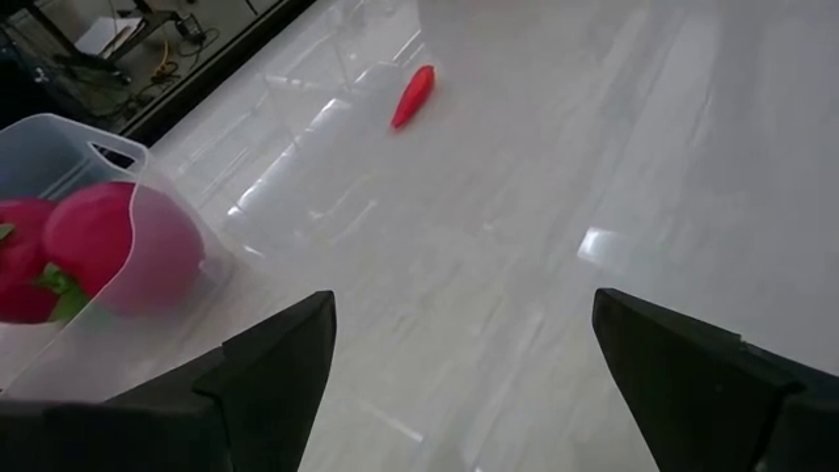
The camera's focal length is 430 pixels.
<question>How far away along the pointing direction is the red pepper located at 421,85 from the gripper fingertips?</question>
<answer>~232 mm</answer>
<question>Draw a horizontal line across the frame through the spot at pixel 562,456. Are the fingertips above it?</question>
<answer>yes</answer>
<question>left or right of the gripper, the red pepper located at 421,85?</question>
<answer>left</answer>
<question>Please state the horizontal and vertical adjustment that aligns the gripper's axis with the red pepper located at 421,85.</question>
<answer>left 12 mm, up 56 mm</answer>
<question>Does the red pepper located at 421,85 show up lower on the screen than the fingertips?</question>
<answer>no</answer>
